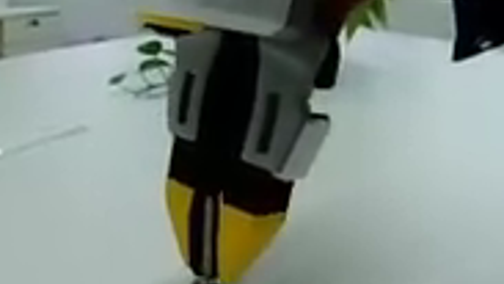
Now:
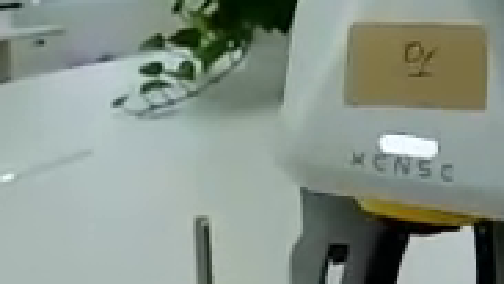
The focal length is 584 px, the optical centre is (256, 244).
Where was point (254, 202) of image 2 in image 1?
hidden
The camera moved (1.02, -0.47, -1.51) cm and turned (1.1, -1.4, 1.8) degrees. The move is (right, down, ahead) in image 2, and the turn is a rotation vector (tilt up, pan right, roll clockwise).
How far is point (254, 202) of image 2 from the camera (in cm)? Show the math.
Match in image 1: hidden, so can't triangulate
Depth by eye ≈ 49.3 cm
